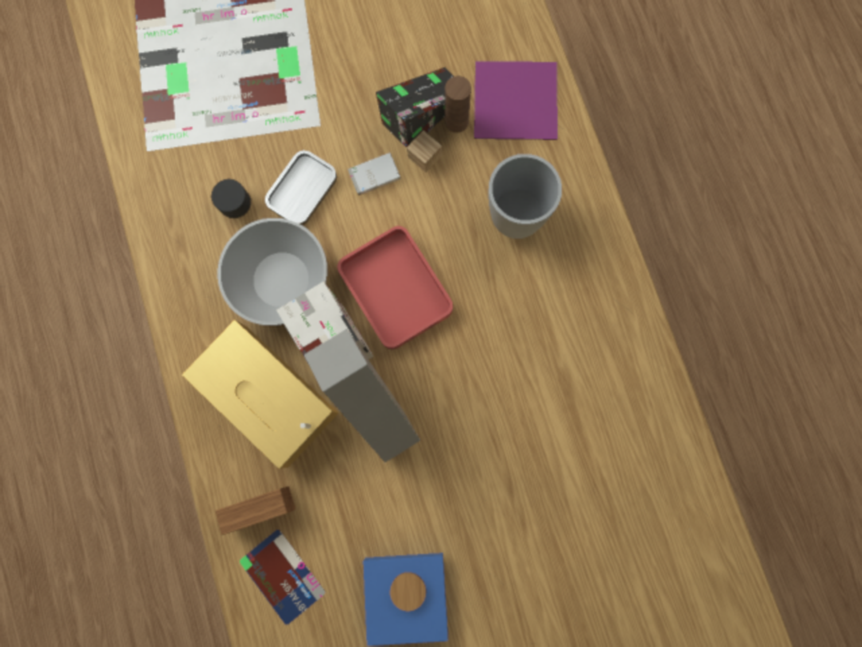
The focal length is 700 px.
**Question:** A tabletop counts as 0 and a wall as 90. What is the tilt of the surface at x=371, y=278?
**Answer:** 0°

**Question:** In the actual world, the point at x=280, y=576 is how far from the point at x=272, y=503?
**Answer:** 9 centimeters

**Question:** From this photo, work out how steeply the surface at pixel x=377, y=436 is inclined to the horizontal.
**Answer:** 64°

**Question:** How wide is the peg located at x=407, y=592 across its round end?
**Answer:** 4 centimeters

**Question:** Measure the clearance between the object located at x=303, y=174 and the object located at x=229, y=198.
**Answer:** 2 centimeters

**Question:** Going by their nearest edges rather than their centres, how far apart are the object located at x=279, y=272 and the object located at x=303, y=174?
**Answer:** 2 centimeters

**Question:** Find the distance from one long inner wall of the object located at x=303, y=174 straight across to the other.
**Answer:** 5 centimeters

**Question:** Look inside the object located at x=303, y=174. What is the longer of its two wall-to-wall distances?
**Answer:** 7 centimeters

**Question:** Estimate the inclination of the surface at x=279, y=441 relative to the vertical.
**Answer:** 90°

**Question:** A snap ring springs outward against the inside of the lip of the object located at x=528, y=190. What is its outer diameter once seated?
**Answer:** 7 centimeters

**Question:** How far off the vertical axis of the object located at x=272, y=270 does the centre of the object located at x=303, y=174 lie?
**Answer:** 11 centimeters

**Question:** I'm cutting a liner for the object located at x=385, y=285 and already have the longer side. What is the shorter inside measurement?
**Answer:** 8 centimeters

